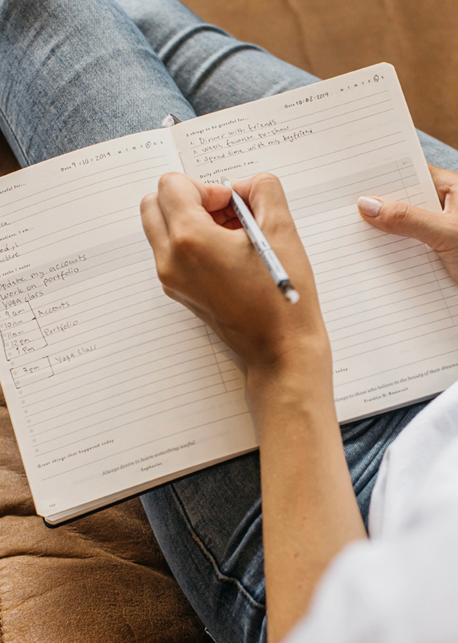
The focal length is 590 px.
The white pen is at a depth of 13.3 inches.
